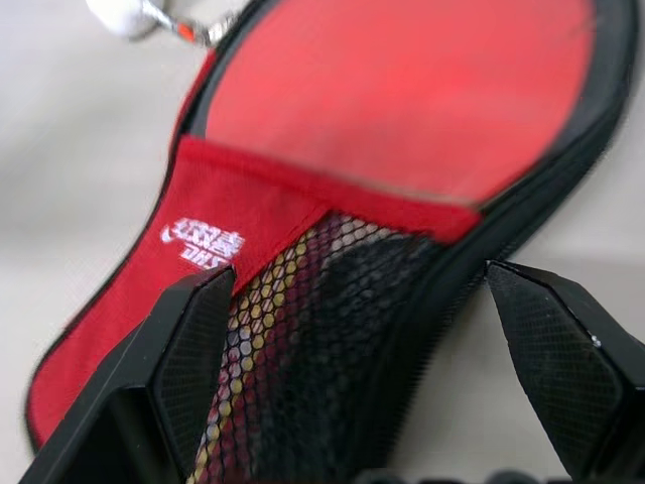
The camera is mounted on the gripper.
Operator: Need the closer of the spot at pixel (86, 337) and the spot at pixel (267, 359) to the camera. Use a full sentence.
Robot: Of the spot at pixel (86, 337) and the spot at pixel (267, 359), the camera is closer to the spot at pixel (267, 359).
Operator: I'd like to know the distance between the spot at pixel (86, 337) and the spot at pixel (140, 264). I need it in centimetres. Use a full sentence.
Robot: The actual distance between the spot at pixel (86, 337) and the spot at pixel (140, 264) is close to 3.6 cm.
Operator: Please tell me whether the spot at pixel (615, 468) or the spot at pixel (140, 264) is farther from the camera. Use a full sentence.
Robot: Of the spot at pixel (615, 468) and the spot at pixel (140, 264), the one with the larger depth is the spot at pixel (140, 264).
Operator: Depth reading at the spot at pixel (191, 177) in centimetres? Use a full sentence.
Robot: The z-distance from the camera to the spot at pixel (191, 177) is 15.1 cm.
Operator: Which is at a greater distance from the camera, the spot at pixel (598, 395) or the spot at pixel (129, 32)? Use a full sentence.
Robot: Out of the spot at pixel (598, 395) and the spot at pixel (129, 32), the one further from the camera is the spot at pixel (129, 32).
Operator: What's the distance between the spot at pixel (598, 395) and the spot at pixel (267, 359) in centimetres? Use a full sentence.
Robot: The spot at pixel (598, 395) and the spot at pixel (267, 359) are 7.7 cm apart.
